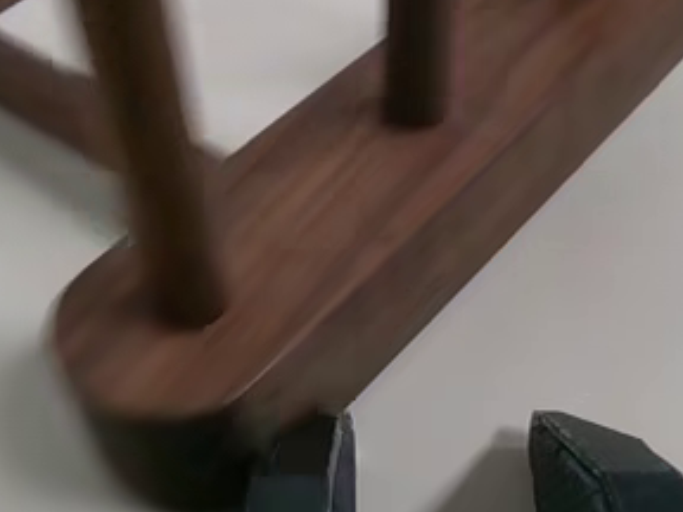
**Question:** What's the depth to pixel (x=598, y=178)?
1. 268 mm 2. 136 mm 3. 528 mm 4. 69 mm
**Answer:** 2. 136 mm

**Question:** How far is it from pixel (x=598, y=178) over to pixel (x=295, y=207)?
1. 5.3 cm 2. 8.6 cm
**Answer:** 1. 5.3 cm

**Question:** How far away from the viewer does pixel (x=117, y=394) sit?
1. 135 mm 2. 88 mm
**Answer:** 2. 88 mm

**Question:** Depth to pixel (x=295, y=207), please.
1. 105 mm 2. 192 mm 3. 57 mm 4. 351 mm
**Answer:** 1. 105 mm

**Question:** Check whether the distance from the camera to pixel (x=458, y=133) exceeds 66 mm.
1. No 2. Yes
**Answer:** 2. Yes

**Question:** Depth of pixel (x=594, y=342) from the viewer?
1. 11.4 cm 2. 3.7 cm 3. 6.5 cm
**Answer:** 1. 11.4 cm

